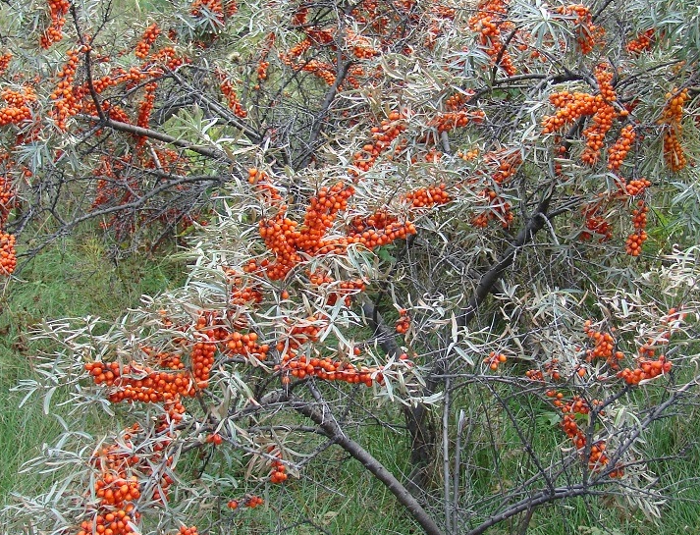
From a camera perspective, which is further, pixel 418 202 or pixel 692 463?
pixel 692 463

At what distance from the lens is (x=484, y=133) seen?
327 centimetres

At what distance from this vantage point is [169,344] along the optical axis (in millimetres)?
2044

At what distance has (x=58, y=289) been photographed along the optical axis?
5058mm

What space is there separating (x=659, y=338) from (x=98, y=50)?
2.60 m

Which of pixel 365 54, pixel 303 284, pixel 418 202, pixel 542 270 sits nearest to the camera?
pixel 303 284

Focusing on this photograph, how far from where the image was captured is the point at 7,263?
10.1 feet

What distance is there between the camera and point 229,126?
3874mm

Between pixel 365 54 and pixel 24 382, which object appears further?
pixel 365 54

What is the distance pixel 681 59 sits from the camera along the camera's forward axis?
9.02ft

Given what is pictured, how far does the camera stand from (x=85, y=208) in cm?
483

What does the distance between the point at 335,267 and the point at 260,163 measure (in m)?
0.36

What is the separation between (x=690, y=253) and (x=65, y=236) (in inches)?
101

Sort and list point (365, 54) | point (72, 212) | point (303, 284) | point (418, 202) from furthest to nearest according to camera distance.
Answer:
point (72, 212)
point (365, 54)
point (418, 202)
point (303, 284)

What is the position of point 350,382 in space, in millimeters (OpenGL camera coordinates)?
(3, -271, -2062)

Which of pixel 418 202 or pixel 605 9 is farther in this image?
pixel 605 9

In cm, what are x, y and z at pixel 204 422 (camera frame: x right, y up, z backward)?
(-34, -36, -205)

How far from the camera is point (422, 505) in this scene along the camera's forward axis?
341 centimetres

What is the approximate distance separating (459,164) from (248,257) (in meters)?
0.95

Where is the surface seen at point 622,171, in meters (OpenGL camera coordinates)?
(0.93, 0.33, -2.93)

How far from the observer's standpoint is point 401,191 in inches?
99.7

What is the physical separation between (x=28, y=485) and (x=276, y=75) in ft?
7.99

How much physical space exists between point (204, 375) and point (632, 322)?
3.87 ft
